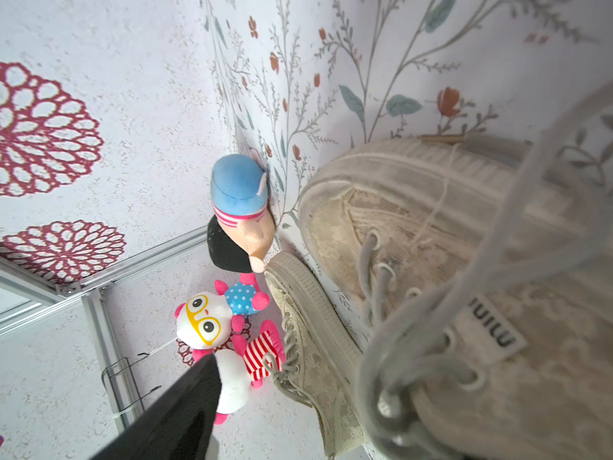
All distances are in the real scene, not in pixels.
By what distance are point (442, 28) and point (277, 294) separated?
336 millimetres

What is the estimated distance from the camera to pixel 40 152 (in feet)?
1.33

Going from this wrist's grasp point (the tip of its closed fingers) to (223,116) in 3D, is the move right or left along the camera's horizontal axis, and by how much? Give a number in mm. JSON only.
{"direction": "left", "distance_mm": 143}

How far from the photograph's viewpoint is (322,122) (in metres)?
0.20

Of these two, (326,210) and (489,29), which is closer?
(489,29)

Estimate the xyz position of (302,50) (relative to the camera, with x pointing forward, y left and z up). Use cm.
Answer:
(18.7, 0.2, 12.2)

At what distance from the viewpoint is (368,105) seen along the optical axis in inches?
6.03

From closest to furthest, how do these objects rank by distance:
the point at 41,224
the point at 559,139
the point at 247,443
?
the point at 559,139 < the point at 41,224 < the point at 247,443

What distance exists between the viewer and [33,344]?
60.3 centimetres

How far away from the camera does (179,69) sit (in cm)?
41.5

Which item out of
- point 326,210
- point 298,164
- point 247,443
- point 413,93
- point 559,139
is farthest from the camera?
point 247,443

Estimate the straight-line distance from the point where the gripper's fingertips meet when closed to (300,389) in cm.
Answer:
25.0

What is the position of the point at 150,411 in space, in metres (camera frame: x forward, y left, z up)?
(0.072, 0.041, -0.045)

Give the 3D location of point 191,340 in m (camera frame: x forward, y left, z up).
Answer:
(0.584, 0.246, -0.222)

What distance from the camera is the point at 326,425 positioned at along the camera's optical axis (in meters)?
0.29

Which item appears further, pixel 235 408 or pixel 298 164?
pixel 235 408

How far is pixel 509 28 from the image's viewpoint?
83 millimetres

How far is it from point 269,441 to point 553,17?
73.2 cm

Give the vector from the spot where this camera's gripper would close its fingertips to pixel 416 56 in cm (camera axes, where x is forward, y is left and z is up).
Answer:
(2.0, -4.3, 12.5)

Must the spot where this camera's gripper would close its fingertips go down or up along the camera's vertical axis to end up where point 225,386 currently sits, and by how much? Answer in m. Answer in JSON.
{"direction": "down", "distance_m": 0.243}

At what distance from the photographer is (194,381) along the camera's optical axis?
0.08 meters

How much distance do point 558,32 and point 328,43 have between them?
0.400 ft

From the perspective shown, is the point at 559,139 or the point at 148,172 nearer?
the point at 559,139

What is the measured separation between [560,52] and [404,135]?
6.9 centimetres

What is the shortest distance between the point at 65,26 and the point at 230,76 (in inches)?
7.55

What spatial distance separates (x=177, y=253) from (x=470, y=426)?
77.9 centimetres

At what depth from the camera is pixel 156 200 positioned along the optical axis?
591 millimetres
